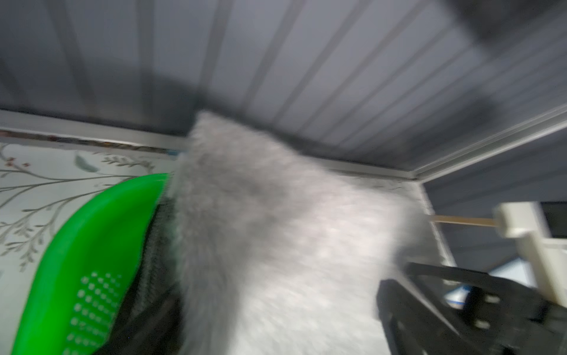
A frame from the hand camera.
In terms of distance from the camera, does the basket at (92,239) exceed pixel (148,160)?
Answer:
No.
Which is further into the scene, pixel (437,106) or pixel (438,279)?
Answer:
Pixel (437,106).
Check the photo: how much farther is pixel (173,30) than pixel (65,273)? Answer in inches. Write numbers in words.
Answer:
Two inches.
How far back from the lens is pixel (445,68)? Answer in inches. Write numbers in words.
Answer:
Eleven inches.
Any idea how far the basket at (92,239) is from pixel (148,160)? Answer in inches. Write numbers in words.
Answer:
Five inches.
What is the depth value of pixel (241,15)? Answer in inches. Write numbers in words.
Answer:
Seven inches.
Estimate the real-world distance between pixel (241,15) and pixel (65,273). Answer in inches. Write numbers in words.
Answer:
Eight inches.
